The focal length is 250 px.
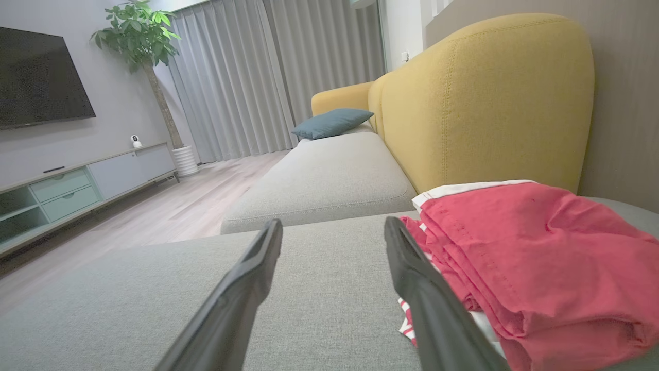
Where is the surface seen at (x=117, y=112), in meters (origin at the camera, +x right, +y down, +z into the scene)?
(-2.274, -1.000, 2.642)

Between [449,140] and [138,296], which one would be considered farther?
[449,140]

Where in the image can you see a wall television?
(40, 77)

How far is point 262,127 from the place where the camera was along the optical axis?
149.13 inches

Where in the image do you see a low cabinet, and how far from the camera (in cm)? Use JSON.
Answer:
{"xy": [77, 186], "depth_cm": 191.1}

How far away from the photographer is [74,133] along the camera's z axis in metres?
2.188

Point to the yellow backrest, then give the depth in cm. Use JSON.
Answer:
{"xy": [489, 97], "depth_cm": 46.4}

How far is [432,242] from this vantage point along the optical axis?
0.247 meters

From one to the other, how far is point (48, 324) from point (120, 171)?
100.05 inches

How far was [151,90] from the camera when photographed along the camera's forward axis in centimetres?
314.0

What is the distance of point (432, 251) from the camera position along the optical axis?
249 mm

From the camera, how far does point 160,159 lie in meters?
2.781

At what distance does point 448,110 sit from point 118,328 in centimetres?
62.4

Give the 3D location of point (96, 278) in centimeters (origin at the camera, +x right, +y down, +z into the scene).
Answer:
(-41.8, 13.0, 43.8)

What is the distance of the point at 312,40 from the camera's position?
331.6 cm

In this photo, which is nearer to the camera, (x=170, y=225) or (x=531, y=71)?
(x=531, y=71)

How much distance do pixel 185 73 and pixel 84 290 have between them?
409.7 cm

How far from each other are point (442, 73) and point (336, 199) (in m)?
0.357

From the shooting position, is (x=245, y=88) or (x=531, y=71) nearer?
(x=531, y=71)

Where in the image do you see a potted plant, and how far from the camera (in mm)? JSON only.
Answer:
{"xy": [139, 31], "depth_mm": 2615}

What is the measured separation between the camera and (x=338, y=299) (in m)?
0.270
